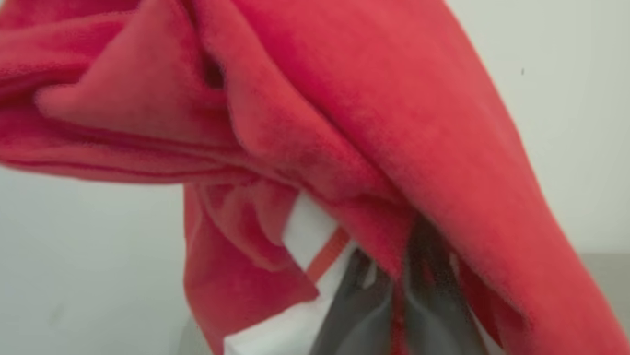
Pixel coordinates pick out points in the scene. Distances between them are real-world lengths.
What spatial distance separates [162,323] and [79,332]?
11.0cm

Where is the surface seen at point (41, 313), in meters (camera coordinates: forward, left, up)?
(0.646, 0.362, -0.184)

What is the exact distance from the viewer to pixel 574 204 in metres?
0.632

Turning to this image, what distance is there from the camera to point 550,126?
0.577 metres

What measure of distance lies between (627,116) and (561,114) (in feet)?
0.334

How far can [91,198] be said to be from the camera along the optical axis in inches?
22.75

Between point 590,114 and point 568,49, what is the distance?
0.101 meters

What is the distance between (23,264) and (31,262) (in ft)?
0.033

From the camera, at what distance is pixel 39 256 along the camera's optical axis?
60.6cm

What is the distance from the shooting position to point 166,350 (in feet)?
2.286

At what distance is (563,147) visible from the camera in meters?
0.592

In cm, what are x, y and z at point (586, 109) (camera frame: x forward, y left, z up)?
(57.0, -35.9, 9.2)

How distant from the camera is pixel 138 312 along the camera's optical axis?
660mm

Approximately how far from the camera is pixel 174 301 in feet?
2.158

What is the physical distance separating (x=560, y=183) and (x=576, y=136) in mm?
69

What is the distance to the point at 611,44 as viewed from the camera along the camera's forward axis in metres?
0.534

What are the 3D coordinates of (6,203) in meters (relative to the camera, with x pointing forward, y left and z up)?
(0.571, 0.353, -0.031)
